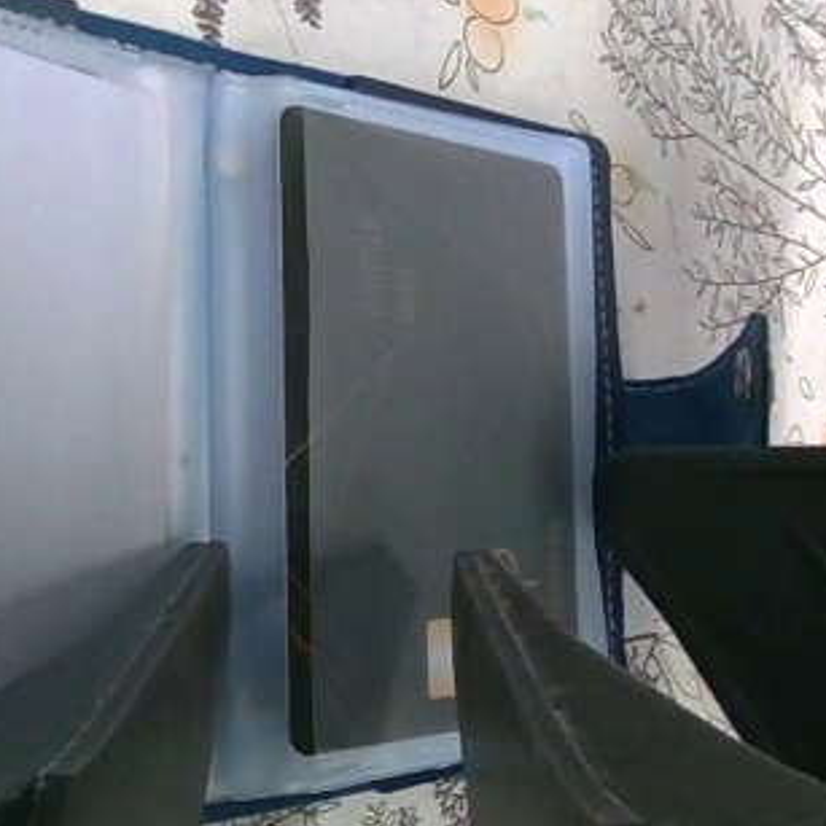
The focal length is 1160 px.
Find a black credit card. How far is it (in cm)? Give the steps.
Location: (431, 461)
Endpoints: (425, 138), (436, 733)
Size in pixels = √((436 - 425)² + (733 - 138)²) = 595 px
Physical size ≈ 8.5 cm
Distance = focal length × physical size / size in pixels = 1160 × 8.5 / 595 = 16.6 cm
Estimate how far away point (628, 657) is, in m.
0.21
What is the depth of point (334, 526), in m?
0.15
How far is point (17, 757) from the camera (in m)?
0.08
